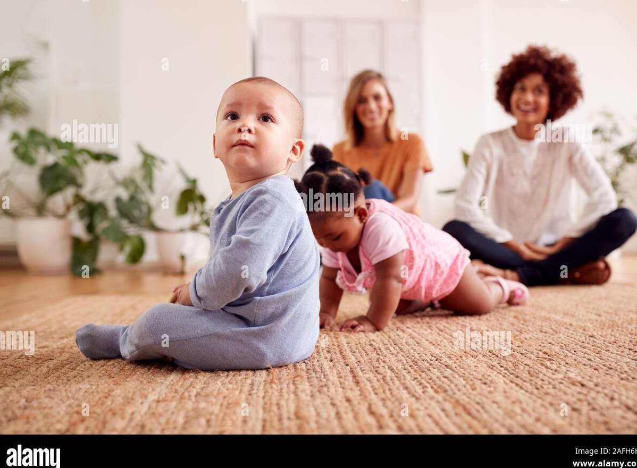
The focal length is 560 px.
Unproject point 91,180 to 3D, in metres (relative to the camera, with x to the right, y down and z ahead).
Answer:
(-1.59, -0.38, 3.95)

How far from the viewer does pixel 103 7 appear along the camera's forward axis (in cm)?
408

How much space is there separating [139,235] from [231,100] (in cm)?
246

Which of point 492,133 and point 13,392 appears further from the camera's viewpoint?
point 492,133

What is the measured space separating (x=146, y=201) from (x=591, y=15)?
372cm

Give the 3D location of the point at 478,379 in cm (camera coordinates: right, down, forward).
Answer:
(24, 22, 85)

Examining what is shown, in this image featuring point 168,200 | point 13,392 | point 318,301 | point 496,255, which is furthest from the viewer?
point 168,200

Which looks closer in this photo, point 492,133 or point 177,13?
point 492,133

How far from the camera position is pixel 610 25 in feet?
14.6

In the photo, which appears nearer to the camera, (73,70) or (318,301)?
(318,301)

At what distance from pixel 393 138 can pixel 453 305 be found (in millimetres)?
1174

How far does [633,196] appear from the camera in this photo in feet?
14.3

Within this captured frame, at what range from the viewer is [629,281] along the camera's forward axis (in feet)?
7.61

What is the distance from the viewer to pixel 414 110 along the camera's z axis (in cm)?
403

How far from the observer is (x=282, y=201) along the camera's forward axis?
0.93 metres

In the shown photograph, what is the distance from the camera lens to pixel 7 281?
9.65 feet

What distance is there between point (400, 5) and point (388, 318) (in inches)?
141

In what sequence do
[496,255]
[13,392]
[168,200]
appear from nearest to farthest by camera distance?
1. [13,392]
2. [496,255]
3. [168,200]

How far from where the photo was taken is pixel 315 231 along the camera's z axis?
1272 mm

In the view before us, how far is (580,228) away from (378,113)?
956 millimetres

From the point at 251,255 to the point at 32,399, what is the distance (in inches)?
14.4

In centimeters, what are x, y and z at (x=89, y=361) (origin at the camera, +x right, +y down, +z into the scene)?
(-42, 23, 104)

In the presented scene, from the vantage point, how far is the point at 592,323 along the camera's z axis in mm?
1337
